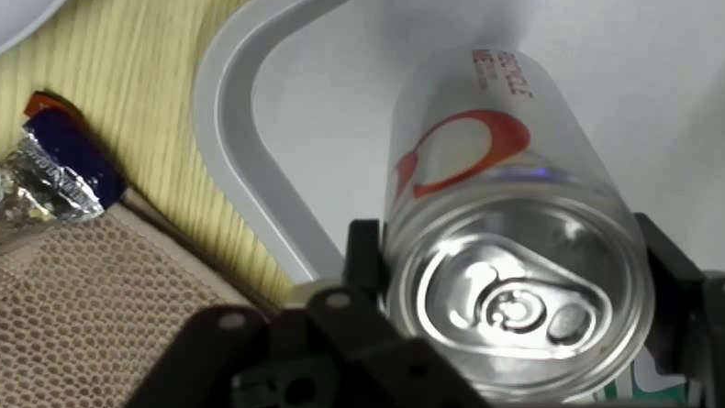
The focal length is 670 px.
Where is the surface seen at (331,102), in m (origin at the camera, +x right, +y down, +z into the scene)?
(-0.012, -0.041, 0.267)

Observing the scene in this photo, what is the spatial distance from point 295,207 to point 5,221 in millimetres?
117

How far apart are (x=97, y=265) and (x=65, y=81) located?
8.0 centimetres

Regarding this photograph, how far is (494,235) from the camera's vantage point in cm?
13.9

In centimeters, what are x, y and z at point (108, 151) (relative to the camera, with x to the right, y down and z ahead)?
(-10.6, -2.2, 28.2)

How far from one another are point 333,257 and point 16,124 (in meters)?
0.143

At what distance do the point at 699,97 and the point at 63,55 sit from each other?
25.2 centimetres

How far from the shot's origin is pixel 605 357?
145mm

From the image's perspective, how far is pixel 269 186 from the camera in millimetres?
277

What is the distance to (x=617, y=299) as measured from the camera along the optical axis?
0.456 feet

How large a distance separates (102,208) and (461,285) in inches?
7.40

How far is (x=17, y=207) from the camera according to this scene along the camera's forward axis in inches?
10.69

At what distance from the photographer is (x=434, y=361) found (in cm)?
9.4

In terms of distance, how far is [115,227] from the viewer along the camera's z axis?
0.940ft

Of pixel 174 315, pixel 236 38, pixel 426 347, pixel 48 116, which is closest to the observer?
pixel 426 347

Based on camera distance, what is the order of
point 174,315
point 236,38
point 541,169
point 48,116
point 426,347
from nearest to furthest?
point 426,347 < point 541,169 < point 236,38 < point 48,116 < point 174,315

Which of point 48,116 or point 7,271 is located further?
point 7,271

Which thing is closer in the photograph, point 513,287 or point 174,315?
point 513,287

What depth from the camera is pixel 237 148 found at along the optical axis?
266 millimetres

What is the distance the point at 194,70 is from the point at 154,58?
1.6 centimetres

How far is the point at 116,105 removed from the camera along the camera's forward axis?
0.272 meters

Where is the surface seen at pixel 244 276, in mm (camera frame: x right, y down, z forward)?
(-54, 33, 312)

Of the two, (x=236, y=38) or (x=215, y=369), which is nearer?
(x=215, y=369)
